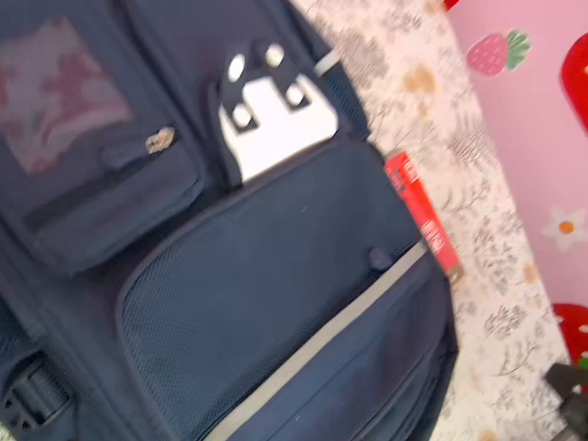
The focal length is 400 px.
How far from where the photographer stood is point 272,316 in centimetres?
24.9

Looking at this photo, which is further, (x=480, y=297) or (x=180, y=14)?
(x=480, y=297)

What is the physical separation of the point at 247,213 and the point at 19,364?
16.1 centimetres

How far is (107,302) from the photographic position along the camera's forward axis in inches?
7.81

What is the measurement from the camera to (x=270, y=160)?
0.280 meters

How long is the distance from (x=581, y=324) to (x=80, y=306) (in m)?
0.732

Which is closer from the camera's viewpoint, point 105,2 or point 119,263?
point 119,263

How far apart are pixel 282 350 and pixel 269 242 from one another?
6.4 cm

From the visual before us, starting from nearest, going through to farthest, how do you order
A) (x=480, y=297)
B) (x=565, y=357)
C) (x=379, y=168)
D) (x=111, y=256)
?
(x=111, y=256) → (x=379, y=168) → (x=480, y=297) → (x=565, y=357)

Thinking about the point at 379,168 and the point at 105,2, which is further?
the point at 379,168

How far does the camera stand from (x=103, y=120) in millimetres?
241

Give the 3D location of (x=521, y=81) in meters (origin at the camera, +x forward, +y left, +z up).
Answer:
(0.703, -0.345, 0.201)

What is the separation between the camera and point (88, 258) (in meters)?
0.198

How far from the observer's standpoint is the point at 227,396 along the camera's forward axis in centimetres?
21.9

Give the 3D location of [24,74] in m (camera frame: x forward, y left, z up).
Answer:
(0.226, 0.171, 0.087)

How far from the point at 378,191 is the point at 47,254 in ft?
0.773

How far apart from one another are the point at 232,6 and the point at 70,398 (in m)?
0.293

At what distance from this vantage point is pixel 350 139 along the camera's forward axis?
324 millimetres

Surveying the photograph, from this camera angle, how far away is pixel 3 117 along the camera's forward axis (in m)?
0.214

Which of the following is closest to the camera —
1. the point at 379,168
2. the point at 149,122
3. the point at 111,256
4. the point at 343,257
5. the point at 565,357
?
the point at 111,256

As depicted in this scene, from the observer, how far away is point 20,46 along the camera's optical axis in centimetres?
22.9

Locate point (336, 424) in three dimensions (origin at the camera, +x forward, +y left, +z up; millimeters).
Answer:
(252, -25, -120)

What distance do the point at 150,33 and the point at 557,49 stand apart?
2.058 ft
